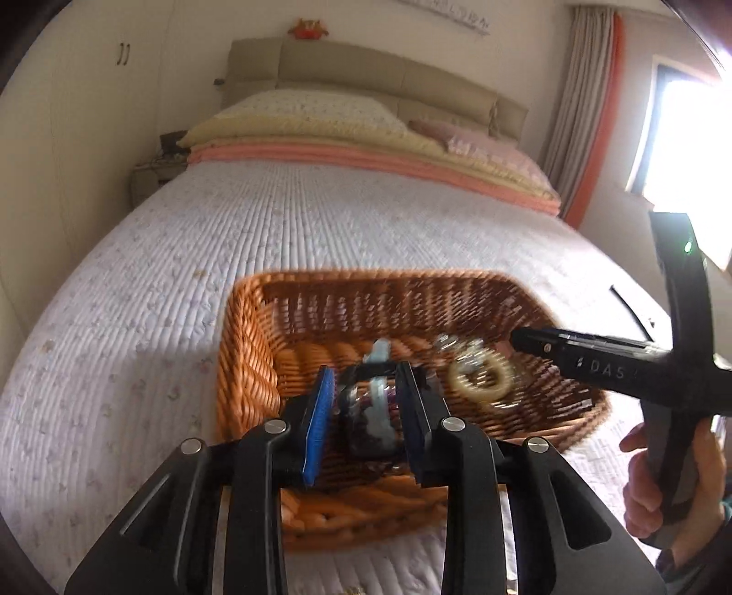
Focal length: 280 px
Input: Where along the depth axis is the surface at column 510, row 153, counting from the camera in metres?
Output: approx. 1.126 m
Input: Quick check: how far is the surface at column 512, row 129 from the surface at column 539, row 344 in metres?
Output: approx. 1.971 m
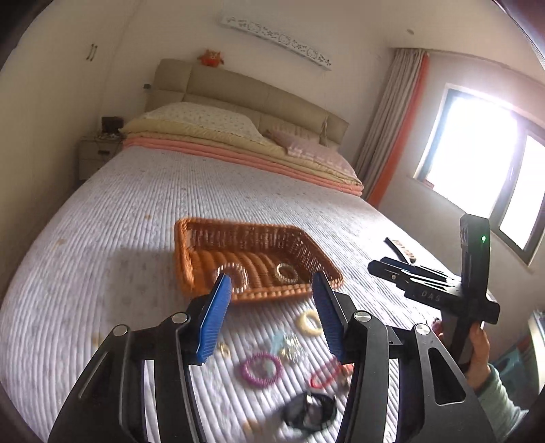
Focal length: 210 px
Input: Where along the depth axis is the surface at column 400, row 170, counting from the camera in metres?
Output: approx. 1.903 m
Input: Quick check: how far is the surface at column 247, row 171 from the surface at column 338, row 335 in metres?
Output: approx. 1.065 m
